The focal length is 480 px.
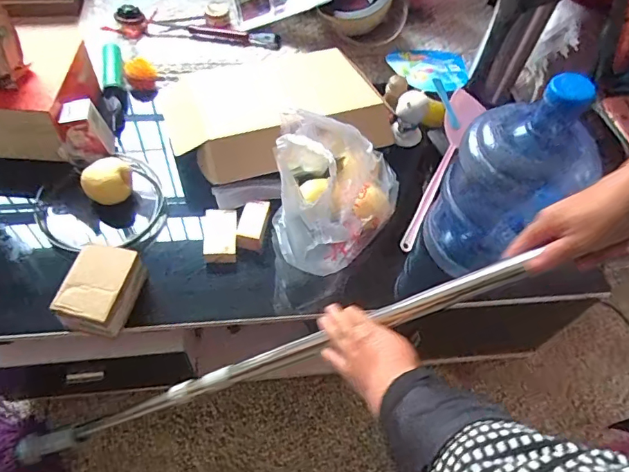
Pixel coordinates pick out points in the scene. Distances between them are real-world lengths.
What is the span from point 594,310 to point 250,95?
105.8 cm

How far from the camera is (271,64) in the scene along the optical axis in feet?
3.952

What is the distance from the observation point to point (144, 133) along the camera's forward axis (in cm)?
111.6

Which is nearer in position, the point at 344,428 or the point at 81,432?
the point at 81,432

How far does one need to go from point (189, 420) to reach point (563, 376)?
94.2cm

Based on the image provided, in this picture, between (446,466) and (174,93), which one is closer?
(446,466)

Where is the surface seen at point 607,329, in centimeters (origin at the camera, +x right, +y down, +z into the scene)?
(76.5, 24.3, 129.0)

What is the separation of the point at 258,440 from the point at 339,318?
0.628 metres

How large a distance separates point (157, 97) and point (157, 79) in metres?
0.046

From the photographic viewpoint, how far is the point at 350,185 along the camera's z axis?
0.905 meters

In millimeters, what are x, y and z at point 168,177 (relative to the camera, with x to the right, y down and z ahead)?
(-365, -146, 1180)

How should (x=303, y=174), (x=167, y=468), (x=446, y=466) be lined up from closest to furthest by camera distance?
(x=446, y=466) < (x=303, y=174) < (x=167, y=468)

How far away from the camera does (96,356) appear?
880 millimetres

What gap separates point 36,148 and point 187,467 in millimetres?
745

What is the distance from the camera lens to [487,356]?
1178 mm

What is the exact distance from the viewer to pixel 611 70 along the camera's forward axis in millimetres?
1120

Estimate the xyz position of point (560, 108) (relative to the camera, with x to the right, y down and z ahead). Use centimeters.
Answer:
(32.8, -17.1, 65.7)

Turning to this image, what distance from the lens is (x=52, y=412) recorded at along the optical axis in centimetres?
105.0

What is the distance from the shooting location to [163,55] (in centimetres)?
118.1

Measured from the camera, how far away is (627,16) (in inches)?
42.30

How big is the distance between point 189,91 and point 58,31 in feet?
1.686

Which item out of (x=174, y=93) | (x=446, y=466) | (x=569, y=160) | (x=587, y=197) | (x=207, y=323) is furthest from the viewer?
(x=174, y=93)

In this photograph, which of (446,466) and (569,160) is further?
(569,160)
